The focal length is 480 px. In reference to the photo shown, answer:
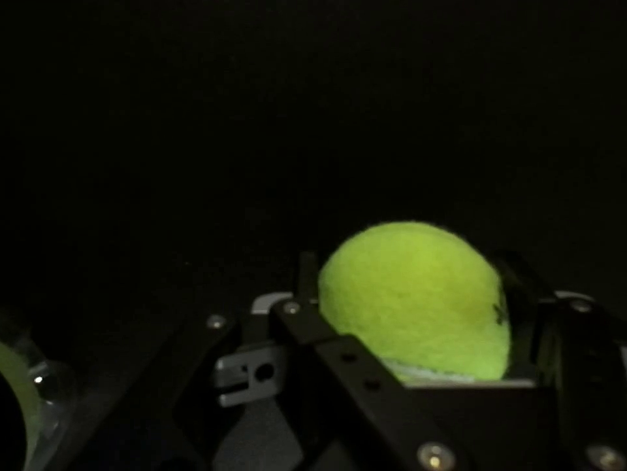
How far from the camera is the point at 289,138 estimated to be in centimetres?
19.1

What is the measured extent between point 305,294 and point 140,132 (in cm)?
10.2

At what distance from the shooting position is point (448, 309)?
13.5 centimetres

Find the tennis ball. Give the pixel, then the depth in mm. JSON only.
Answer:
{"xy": [416, 301], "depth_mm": 137}

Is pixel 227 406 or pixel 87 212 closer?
pixel 227 406

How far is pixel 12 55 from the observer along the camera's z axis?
0.597ft

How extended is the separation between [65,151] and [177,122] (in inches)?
1.72

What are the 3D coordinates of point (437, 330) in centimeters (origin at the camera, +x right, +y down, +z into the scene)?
(3.5, 2.7, 13.4)

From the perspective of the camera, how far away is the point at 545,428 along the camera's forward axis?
0.085m

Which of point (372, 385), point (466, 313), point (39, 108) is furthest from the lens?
point (39, 108)

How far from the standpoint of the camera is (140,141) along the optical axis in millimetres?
187

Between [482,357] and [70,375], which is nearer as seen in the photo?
[482,357]

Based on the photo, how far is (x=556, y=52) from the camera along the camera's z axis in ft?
0.645

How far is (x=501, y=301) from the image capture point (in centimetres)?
15.2

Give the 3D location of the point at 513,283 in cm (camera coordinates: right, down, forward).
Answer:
(6.2, 1.5, 14.7)

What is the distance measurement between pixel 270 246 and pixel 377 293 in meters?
0.065

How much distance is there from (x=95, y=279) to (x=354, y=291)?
10.8 cm

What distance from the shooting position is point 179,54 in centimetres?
18.6
